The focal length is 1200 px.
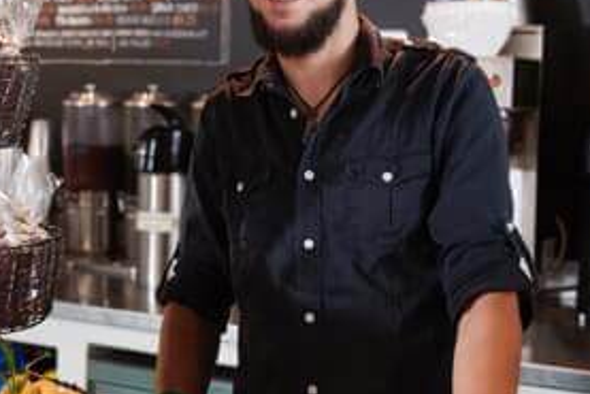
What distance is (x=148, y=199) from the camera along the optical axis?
3062 millimetres

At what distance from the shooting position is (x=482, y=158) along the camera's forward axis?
179 centimetres

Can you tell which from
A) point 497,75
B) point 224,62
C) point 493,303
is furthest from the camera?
point 224,62

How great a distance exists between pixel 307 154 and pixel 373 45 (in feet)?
0.67

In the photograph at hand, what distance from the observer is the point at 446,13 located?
108 inches

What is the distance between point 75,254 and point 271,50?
1.71 meters

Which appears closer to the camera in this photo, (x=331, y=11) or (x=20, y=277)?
(x=20, y=277)

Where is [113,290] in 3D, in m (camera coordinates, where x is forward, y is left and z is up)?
(3.05, 0.46, -0.24)

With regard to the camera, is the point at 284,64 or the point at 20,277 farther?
the point at 284,64

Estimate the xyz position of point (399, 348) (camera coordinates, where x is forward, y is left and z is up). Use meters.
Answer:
(1.83, -0.16, -0.23)

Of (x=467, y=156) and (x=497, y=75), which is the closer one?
(x=467, y=156)

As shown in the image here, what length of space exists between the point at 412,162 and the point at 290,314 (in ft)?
0.99

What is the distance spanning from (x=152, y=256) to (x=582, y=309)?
42.6 inches

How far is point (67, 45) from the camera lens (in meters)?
3.87

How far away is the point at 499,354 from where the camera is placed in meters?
1.65

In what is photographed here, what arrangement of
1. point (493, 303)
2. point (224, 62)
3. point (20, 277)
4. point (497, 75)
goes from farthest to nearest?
point (224, 62) > point (497, 75) > point (493, 303) > point (20, 277)

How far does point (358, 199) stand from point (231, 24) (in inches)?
70.1

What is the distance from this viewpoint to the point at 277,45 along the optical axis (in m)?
1.90

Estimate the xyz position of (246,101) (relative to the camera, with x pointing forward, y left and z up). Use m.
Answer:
(2.00, 0.08, 0.16)

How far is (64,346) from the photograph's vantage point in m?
2.94

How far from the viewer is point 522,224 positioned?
2766mm

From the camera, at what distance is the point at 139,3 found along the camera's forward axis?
3696 millimetres

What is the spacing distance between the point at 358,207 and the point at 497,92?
931 millimetres
